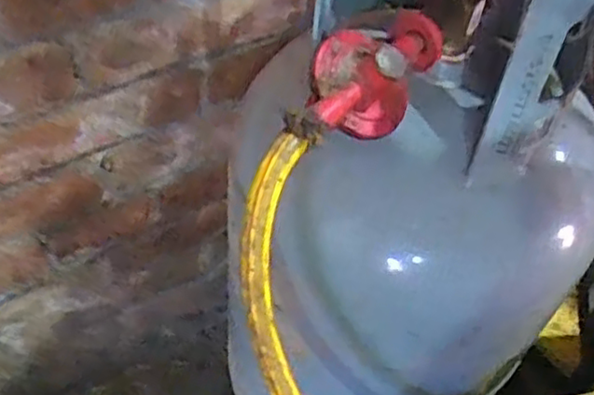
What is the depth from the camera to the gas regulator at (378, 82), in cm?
41.4
